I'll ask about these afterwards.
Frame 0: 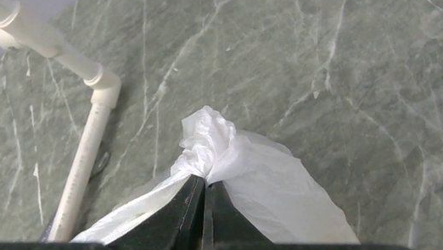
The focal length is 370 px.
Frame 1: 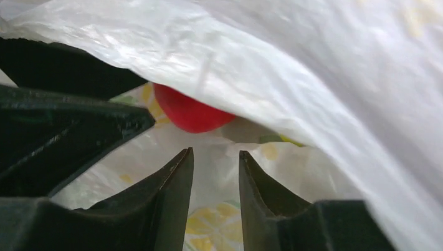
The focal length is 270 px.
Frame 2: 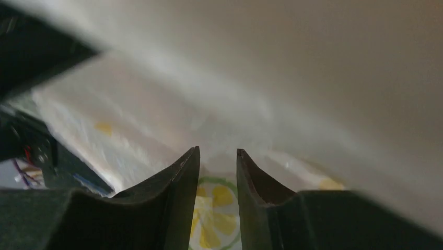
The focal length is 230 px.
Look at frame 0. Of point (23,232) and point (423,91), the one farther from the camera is point (23,232).
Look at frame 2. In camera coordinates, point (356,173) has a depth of 18.2 cm.
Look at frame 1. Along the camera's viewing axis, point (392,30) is 18.2 cm out.
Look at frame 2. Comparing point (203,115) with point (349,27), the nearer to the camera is point (349,27).
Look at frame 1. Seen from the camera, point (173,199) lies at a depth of 9.5 cm.
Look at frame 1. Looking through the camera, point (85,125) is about 13.2 cm away.
